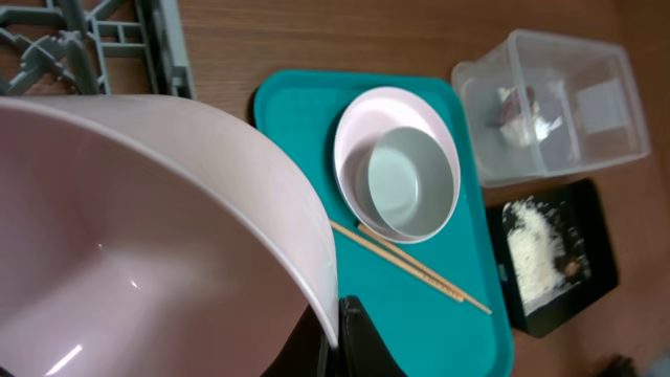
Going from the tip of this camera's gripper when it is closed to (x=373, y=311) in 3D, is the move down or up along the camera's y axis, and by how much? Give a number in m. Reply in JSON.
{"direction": "down", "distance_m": 0.101}

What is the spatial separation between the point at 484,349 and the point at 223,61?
47.2 cm

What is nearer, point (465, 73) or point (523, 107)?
point (523, 107)

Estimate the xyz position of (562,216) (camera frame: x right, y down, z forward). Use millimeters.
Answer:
(389, 45, 579)

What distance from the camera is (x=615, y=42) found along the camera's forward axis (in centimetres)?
80.5

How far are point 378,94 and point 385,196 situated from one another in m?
0.121

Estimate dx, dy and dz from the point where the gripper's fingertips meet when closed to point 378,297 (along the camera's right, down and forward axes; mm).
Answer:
(48, 87, 286)

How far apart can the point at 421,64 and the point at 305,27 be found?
17.7 centimetres

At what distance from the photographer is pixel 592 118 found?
23.67 inches

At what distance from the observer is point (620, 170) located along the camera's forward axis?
71.2 centimetres

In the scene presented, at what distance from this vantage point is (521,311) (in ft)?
1.452

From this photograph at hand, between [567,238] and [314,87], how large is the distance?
0.503 meters

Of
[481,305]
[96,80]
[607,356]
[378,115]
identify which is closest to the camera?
[96,80]

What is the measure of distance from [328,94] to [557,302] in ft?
1.586

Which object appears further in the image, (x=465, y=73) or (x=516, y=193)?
(x=516, y=193)

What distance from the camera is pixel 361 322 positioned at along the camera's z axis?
75 mm

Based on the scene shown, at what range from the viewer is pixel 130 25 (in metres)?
0.283

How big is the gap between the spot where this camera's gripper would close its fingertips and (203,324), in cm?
7.5

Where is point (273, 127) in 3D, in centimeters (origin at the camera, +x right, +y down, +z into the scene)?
(-6.5, -6.5, 35.2)

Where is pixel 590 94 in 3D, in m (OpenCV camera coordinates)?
(0.453, -0.169, 0.598)

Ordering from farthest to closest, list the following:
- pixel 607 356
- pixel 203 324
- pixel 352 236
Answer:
pixel 607 356
pixel 352 236
pixel 203 324

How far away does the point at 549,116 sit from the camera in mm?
545

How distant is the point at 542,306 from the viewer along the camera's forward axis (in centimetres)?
51.6

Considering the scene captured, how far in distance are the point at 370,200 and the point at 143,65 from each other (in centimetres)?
24.6

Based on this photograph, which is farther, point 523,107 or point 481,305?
point 481,305

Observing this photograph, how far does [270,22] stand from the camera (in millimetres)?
373

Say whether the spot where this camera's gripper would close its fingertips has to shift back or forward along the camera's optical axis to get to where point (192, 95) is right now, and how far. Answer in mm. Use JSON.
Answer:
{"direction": "forward", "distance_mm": 143}
